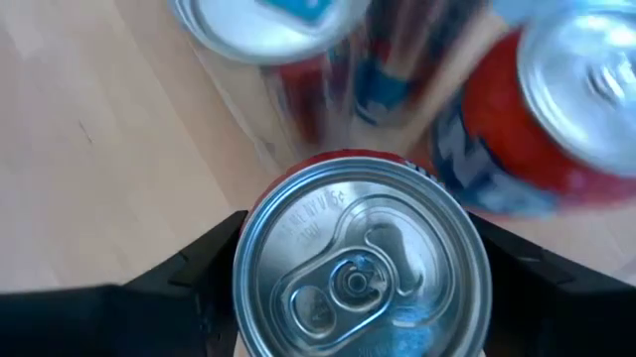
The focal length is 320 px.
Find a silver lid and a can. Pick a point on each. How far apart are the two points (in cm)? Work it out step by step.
Silver lid: at (577, 49), depth: about 9.5 cm
Can: at (361, 279), depth: about 7.6 cm
Difference across the image: about 9.2 cm
Depth difference = 9.5 - 7.6 = 1.9 cm
Straight-line distance = sqrt(difference across the image^2 + depth difference^2) = sqrt(9.2^2 + 1.9^2) = 9.4 cm
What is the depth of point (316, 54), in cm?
9.1
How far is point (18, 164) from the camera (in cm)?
26.2
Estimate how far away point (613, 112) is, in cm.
9.4
